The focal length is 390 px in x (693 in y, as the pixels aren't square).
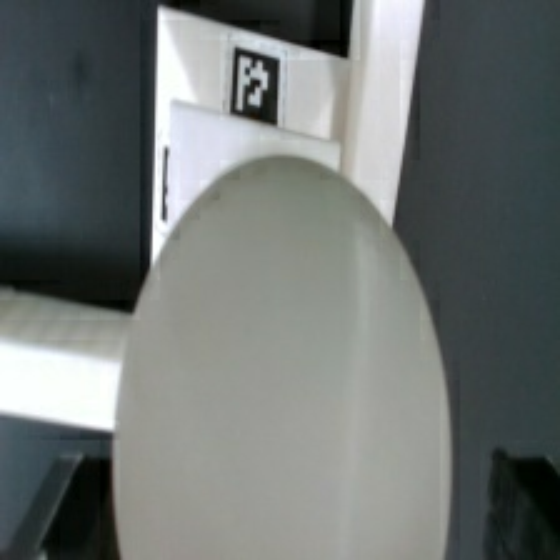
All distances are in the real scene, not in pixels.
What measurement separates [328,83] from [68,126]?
11.8cm

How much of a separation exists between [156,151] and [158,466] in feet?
0.385

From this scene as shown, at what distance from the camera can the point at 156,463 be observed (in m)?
0.080

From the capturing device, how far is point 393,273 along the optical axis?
0.082 m

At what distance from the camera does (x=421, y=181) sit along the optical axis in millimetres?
201

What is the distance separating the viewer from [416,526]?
0.083 metres

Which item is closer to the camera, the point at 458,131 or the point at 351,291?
the point at 351,291

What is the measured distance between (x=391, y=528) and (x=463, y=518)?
0.632 ft

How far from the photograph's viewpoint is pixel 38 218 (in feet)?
0.610

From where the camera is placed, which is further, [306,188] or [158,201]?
[158,201]

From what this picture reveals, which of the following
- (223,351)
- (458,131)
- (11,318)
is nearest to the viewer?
(223,351)

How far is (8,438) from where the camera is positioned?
0.666 ft

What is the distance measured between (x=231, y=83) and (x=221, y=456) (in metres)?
0.112

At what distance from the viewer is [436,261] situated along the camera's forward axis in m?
0.210

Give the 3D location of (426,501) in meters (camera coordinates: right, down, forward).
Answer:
(0.030, 0.027, 0.083)

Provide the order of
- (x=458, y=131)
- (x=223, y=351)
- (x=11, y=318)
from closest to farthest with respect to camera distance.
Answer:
(x=223, y=351) < (x=11, y=318) < (x=458, y=131)

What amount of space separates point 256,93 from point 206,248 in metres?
0.098

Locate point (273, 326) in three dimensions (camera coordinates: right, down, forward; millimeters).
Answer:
(-2, 6, 81)

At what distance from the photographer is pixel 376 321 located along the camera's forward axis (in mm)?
81

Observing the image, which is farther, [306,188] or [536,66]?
[536,66]

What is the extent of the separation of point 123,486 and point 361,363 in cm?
5.0

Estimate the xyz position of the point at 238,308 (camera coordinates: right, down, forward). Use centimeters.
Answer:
(-0.9, 0.4, 8.1)

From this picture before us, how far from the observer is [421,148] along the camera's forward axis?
0.198 m
